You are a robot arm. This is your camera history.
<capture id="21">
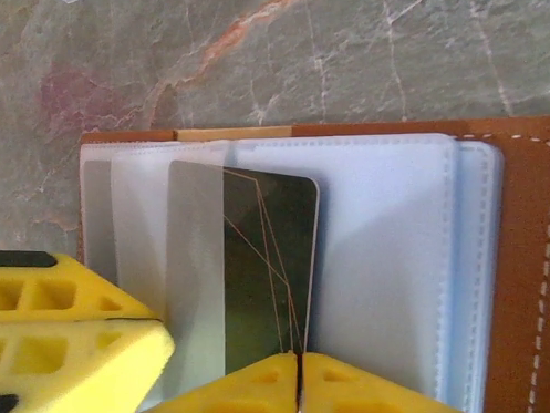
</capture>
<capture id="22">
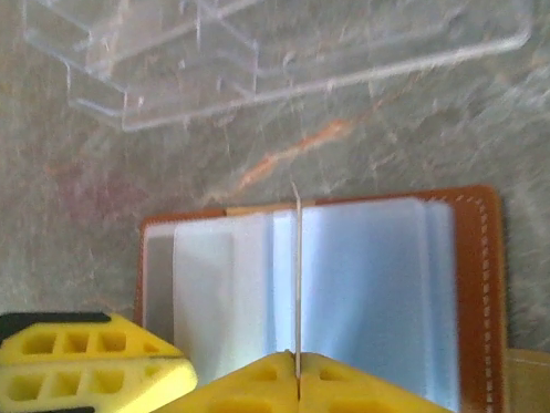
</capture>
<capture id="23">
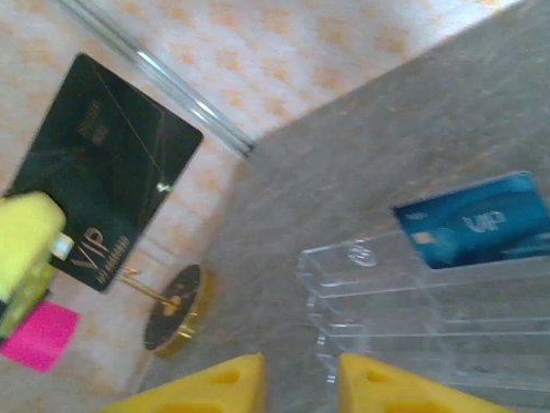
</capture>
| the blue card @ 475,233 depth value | 25 centimeters |
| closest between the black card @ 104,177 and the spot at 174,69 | the black card @ 104,177 |
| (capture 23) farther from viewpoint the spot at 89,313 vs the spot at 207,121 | the spot at 207,121 |
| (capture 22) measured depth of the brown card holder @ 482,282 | 11 centimeters |
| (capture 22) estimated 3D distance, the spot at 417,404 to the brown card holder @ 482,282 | 5 centimeters |
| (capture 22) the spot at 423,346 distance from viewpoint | 12 centimeters |
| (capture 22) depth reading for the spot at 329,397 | 7 centimeters |
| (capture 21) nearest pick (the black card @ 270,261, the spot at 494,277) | the spot at 494,277 |
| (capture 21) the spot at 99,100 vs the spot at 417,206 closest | the spot at 417,206 |
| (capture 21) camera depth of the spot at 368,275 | 8 centimeters |
